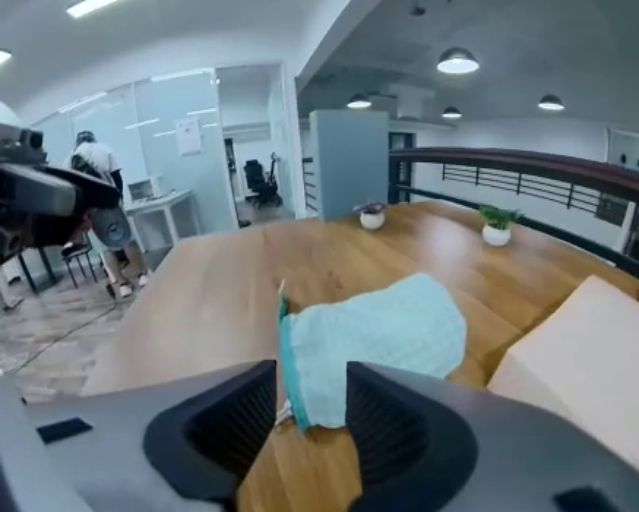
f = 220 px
Which of the two, the spot at (389, 53) or the pouch seen at (382, 334), is further from the camera?
Farther: the spot at (389, 53)

I need to know which of the spot at (281, 394) and the spot at (182, 262) is farther from the camera.
That's the spot at (182, 262).

For this image, determine the depth of the spot at (436, 91).
Around 471.8 centimetres.

please estimate depth for the spot at (144, 84)
The camera is 187.9 centimetres from the spot at (144, 84).

